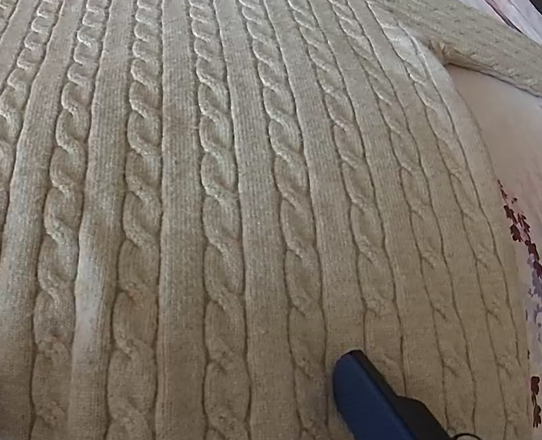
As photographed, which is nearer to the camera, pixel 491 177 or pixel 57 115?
pixel 57 115

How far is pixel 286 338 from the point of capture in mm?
118

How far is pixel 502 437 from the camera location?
0.115 metres

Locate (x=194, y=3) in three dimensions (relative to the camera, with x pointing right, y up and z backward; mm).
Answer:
(-36, 120, -211)

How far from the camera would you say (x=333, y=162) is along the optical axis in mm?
159

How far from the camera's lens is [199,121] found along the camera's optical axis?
0.519 ft

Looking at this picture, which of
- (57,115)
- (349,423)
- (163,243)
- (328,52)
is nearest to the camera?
(349,423)

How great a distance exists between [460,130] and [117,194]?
15.6 cm

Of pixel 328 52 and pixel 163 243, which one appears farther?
pixel 328 52

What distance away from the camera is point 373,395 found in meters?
0.093

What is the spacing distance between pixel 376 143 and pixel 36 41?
0.537 ft

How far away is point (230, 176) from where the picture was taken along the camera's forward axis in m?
0.145

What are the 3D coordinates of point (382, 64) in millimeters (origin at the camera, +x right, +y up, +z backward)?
(61, 80, -207)

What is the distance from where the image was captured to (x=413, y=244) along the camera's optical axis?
5.74 inches

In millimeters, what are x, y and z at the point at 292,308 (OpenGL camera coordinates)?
(7, -26, -123)

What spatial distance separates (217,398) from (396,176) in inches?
4.19

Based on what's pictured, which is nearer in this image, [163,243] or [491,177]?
[163,243]

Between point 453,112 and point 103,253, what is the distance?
0.172 m

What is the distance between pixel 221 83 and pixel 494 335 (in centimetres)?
14.4

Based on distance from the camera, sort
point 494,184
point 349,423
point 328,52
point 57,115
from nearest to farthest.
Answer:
point 349,423
point 57,115
point 494,184
point 328,52

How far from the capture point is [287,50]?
19.6 centimetres

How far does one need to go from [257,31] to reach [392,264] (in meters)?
0.133

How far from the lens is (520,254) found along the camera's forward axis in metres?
0.175
